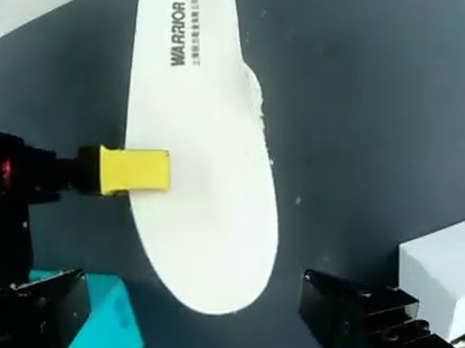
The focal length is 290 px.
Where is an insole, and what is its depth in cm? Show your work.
Position in the image: (199, 140)
Opposite edges: (125, 146), (264, 127)
Size in the image = √((264 − 125)² + (146 − 127)²) = 140 px
Actual size ≈ 8.2 cm
Depth = focal length × actual size ÷ size in the image = 290 × 8.2 ÷ 140 = 17.0 cm
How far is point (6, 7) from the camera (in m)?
1.167
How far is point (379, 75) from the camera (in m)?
0.274
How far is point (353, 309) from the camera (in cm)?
6.6
